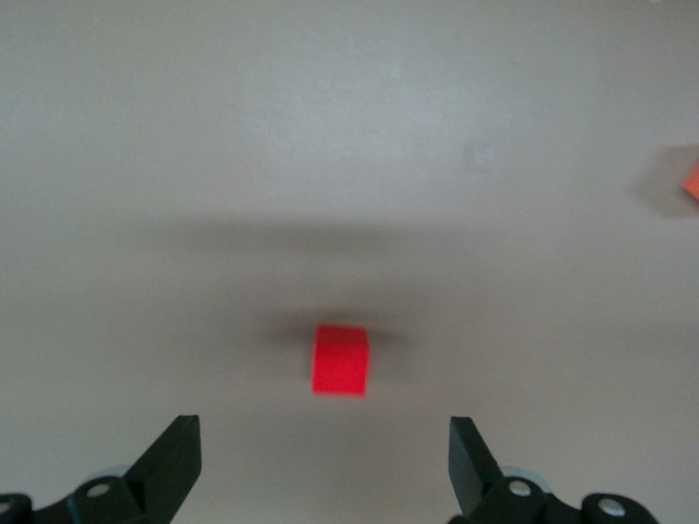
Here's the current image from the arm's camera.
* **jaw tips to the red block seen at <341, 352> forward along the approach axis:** 208 mm
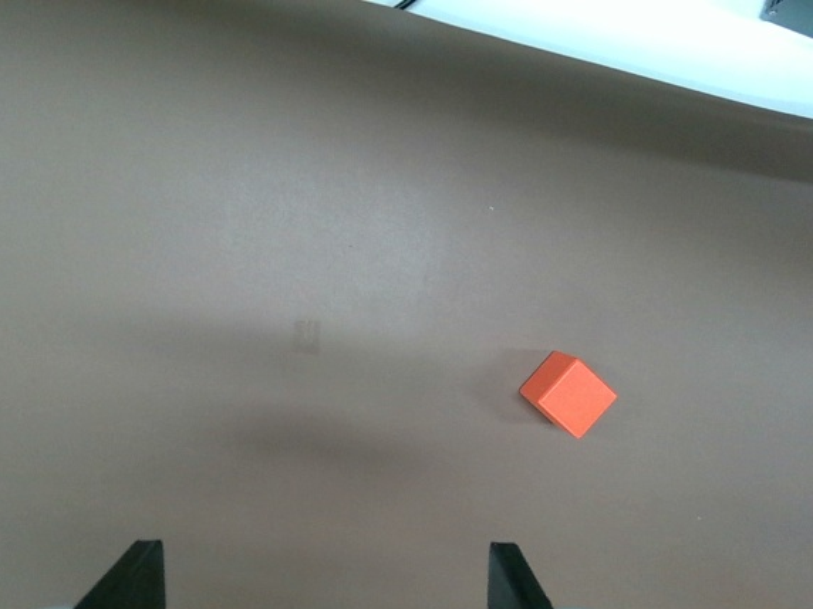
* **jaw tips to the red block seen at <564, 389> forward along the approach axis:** 289 mm
